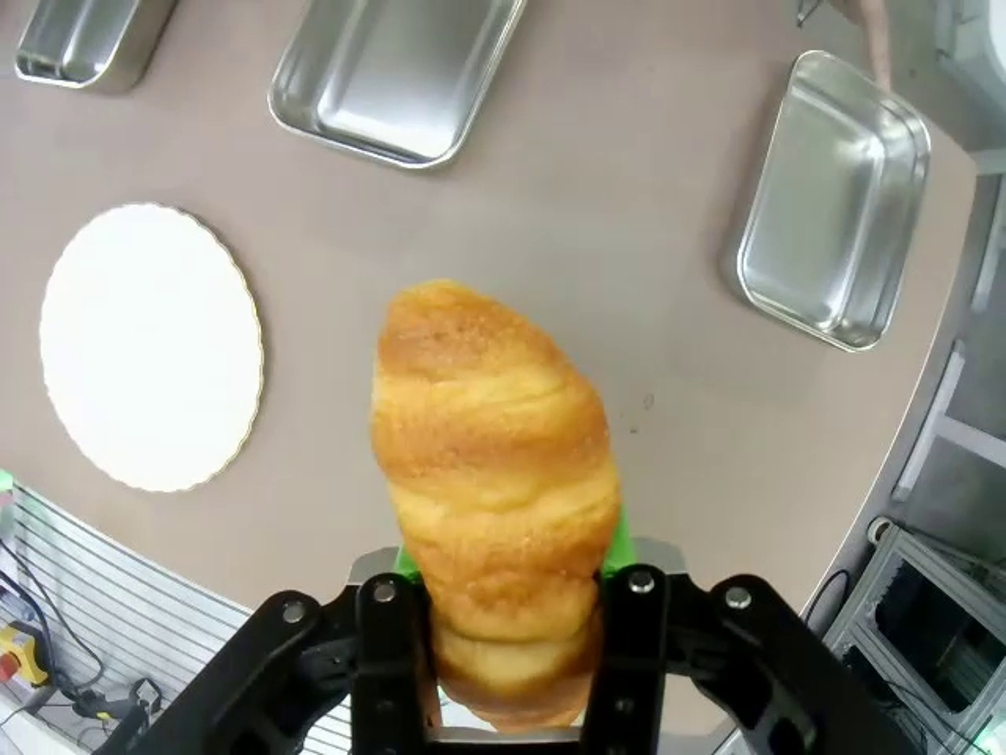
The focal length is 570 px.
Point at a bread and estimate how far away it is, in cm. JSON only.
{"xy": [495, 474], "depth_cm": 9.7}
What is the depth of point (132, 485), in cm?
38.8
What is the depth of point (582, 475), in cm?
10.3
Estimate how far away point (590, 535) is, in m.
0.10
